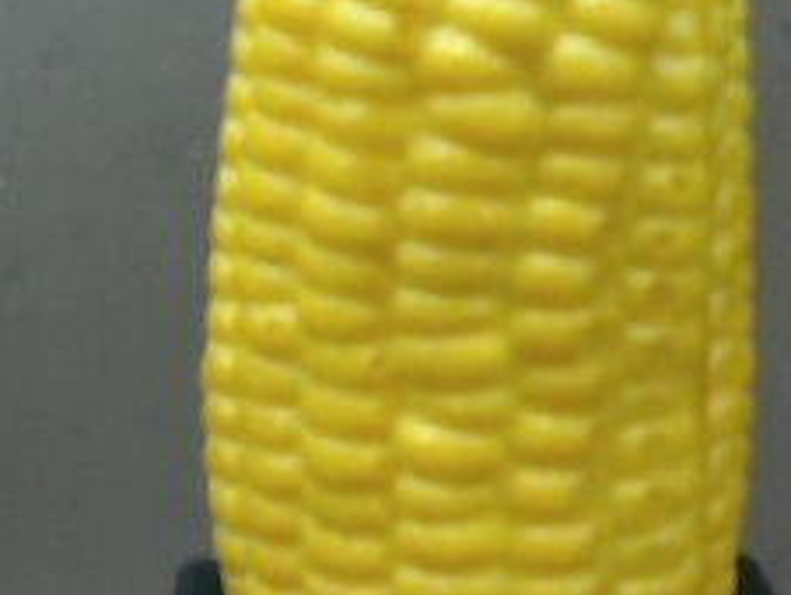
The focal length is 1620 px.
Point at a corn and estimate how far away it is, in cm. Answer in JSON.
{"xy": [481, 218], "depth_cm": 13.0}
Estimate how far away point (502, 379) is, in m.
0.132
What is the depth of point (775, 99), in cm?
28.5
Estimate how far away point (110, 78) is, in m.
0.299
